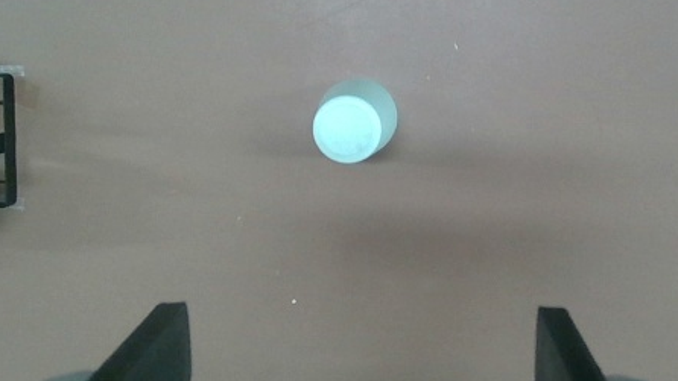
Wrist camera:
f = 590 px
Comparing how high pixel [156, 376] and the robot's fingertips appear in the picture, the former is lower.
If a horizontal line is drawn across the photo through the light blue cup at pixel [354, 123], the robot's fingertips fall below it.
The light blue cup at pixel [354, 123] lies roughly 323 millimeters from the fingertips.
